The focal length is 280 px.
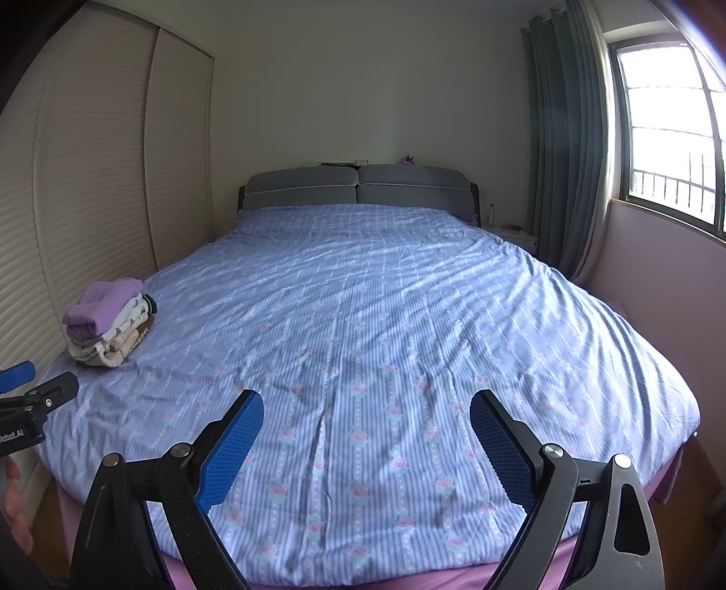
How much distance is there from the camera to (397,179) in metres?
1.95

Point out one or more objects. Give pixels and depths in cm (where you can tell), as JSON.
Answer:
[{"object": "window", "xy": [672, 136]}, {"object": "small bedside table", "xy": [513, 234], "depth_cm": 210.8}]

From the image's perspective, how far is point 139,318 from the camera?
0.54 metres

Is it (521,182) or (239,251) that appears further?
(521,182)

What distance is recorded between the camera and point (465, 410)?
1.304 ft

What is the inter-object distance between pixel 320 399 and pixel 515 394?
32.5 cm

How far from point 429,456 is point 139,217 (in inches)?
79.49

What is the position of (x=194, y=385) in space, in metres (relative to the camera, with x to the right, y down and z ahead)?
(-0.308, 0.130, 0.420)

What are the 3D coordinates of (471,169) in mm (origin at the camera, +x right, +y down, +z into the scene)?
(912, -1256, 2099)

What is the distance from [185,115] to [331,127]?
126.7 cm

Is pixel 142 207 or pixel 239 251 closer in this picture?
pixel 239 251

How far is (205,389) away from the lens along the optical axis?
416mm

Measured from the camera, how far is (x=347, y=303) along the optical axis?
0.66 metres

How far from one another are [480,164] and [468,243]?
1.30 meters

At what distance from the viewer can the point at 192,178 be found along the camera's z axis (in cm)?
183.5

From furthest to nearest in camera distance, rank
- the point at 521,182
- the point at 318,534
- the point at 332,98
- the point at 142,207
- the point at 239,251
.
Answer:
the point at 521,182, the point at 332,98, the point at 142,207, the point at 239,251, the point at 318,534

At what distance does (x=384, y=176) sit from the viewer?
6.430 feet

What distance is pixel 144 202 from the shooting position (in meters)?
1.32
